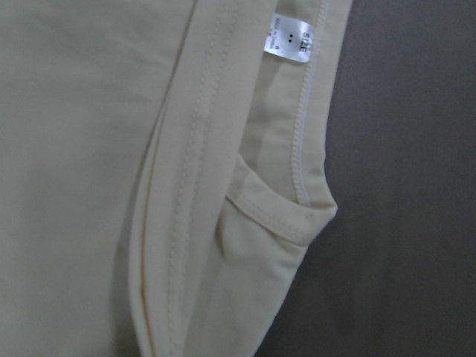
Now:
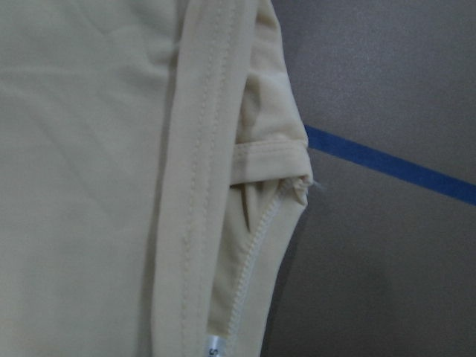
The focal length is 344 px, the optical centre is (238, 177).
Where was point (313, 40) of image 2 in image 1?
out of view
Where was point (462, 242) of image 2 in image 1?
out of view
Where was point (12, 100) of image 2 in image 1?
out of view
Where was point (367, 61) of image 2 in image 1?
out of view
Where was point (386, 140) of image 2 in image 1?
out of view
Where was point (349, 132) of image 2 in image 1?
out of view
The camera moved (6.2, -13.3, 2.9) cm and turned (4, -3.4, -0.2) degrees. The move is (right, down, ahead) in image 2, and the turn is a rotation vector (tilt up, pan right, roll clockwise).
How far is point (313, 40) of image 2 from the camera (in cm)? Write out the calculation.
Match in image 1: out of view, so can't triangulate
Estimated depth ≈ 17.7 cm
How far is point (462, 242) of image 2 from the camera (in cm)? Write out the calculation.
Match in image 1: out of view, so can't triangulate
Estimated depth ≈ 16.9 cm
